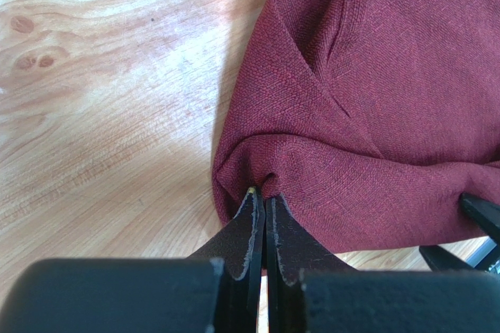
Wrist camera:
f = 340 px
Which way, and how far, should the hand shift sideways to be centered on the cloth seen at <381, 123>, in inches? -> right: 2.5 inches
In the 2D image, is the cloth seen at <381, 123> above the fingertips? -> yes
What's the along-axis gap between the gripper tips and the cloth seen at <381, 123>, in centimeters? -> 5.4 centimeters
